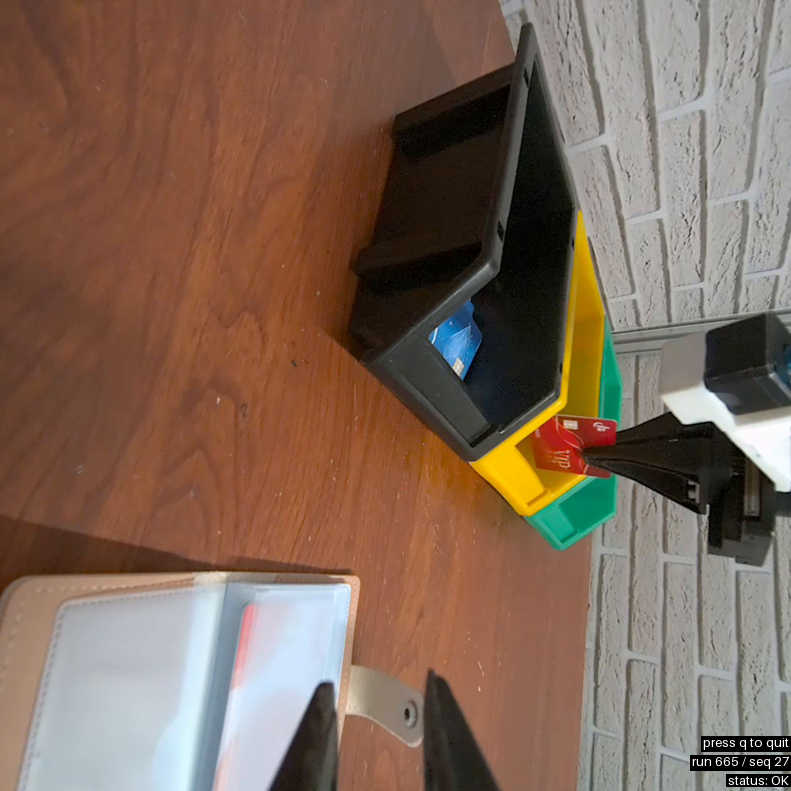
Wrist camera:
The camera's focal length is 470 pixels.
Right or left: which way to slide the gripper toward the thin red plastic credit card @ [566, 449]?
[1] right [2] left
[1]
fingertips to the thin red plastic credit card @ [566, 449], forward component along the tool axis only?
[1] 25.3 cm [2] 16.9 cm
[1]
